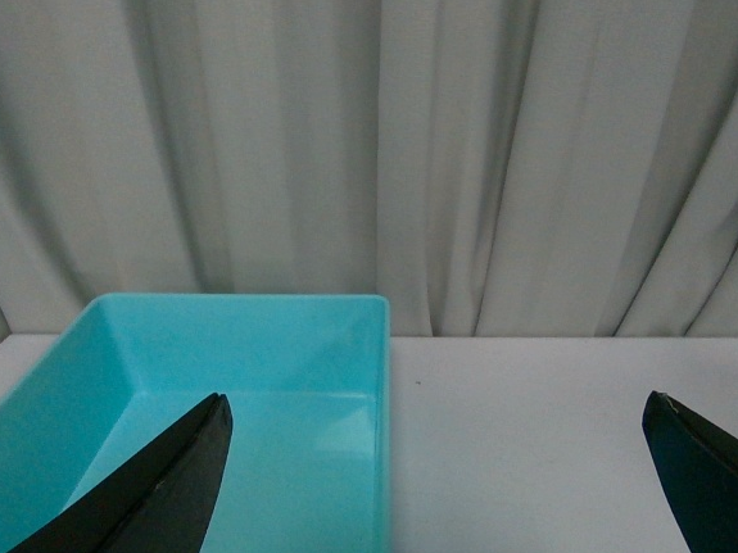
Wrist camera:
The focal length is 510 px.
the teal bin near (381, 424) camera range: 31 centimetres
estimated depth of pixel (461, 412): 45 centimetres
camera depth of pixel (222, 385): 47 centimetres
farther object (pixel (376, 227) | pixel (225, 545)): pixel (376, 227)
